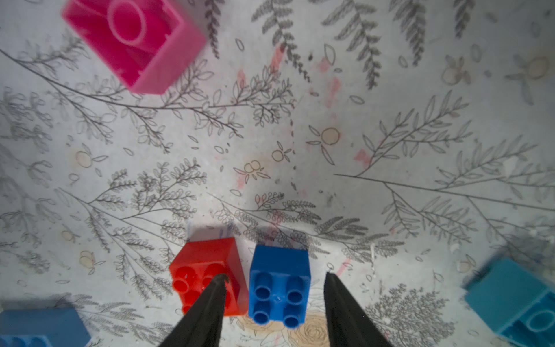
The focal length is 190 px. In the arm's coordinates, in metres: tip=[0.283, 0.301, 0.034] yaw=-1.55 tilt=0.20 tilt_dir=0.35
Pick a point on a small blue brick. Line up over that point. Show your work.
Small blue brick: at (279, 288)
Going straight down, the gripper lands at: (276, 277)
Offset right in the picture ≈ 0.002 m
Offset up in the picture ≈ -0.006 m
Picture right, in the arm's axes = (cos(yaw), sin(yaw)) = (cos(-1.55), sin(-1.55)) = (0.021, -1.000)
Picture up, in the arm's axes = (-sin(yaw), cos(yaw)) = (1.000, 0.021)
Move = offset right * picture right + offset up * picture up = 0.002 * (0.021, -1.000) + (-0.006) * (1.000, 0.021) = (-0.006, -0.002) m
New position = tip + move = (0.283, 0.301) + (-0.006, -0.002) = (0.277, 0.299) m
Length of the move = sqrt((-0.006)^2 + (-0.002)^2) = 0.006 m
Already lined up (within 0.02 m)? 0.006 < 0.02, so yes
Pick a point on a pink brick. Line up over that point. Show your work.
Pink brick: at (132, 39)
Going straight down, the gripper lands at: (276, 277)
Offset right in the picture ≈ -0.054 m
Offset up in the picture ≈ 0.099 m
Picture right, in the arm's axes = (cos(yaw), sin(yaw)) = (cos(-1.55), sin(-1.55)) = (0.021, -1.000)
Picture up, in the arm's axes = (-sin(yaw), cos(yaw)) = (1.000, 0.021)
Move = offset right * picture right + offset up * picture up = -0.054 * (0.021, -1.000) + 0.099 * (1.000, 0.021) = (0.098, 0.056) m
New position = tip + move = (0.283, 0.301) + (0.098, 0.056) = (0.381, 0.357) m
Length of the move = sqrt(0.098^2 + 0.056^2) = 0.113 m
Already lined up (within 0.02 m)? 0.113 >= 0.02, so no
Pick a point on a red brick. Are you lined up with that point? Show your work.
Red brick: at (207, 258)
Going straight down, the gripper lands at: (276, 277)
Offset right in the picture ≈ -0.037 m
Offset up in the picture ≈ 0.006 m
Picture right, in the arm's axes = (cos(yaw), sin(yaw)) = (cos(-1.55), sin(-1.55)) = (0.021, -1.000)
Picture up, in the arm's axes = (-sin(yaw), cos(yaw)) = (1.000, 0.021)
Move = offset right * picture right + offset up * picture up = -0.037 * (0.021, -1.000) + 0.006 * (1.000, 0.021) = (0.005, 0.037) m
New position = tip + move = (0.283, 0.301) + (0.005, 0.037) = (0.288, 0.338) m
Length of the move = sqrt(0.005^2 + 0.037^2) = 0.037 m
Lined up (within 0.02 m)? 0.037 >= 0.02, so no
